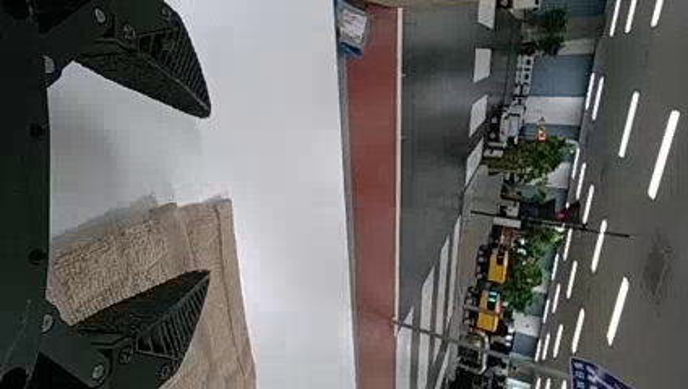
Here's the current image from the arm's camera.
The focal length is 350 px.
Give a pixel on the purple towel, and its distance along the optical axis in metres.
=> not in view
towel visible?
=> yep
